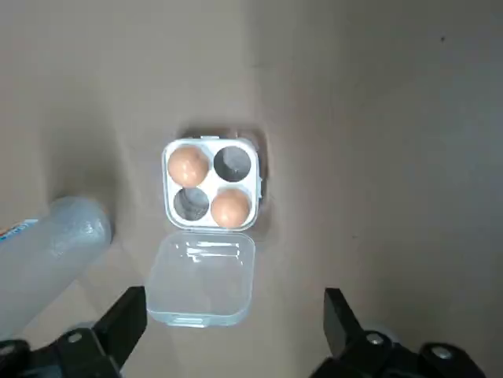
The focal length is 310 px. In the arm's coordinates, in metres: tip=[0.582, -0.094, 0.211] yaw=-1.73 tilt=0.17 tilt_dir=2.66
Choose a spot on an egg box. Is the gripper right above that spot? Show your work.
Egg box: pixel (233, 157)
Where the gripper would land: (256, 192)
Error right in the picture: about -0.027 m
Error up in the picture: about 0.035 m
Picture right, in the arm's axes = (cos(yaw), sin(yaw)) = (cos(-1.73), sin(-1.73)) = (-0.159, -0.987)
Picture up, in the arm's axes = (-sin(yaw), cos(yaw)) = (0.987, -0.159)
Move = error right * picture right + error up * picture up = -0.027 * (-0.159, -0.987) + 0.035 * (0.987, -0.159) = (0.039, 0.021) m
New position = tip + move = (0.582, -0.094) + (0.039, 0.021) = (0.621, -0.073) m
Distance to move = sqrt(0.039^2 + 0.021^2) = 0.044 m
Lined up (within 0.02 m)? 0.044 >= 0.02, so no
